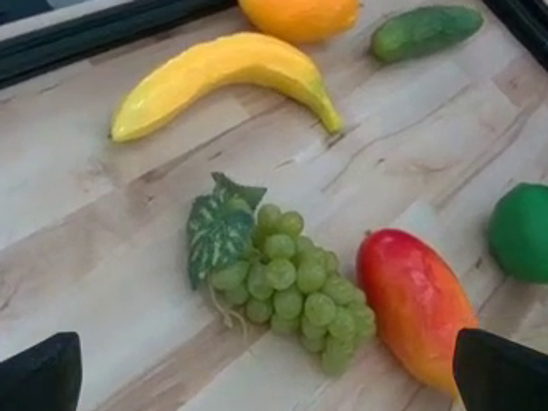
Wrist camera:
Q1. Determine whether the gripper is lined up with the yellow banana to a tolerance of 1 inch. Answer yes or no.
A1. No.

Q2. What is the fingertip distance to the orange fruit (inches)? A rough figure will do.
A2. 16 inches.

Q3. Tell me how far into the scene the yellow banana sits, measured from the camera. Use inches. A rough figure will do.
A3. 16 inches.

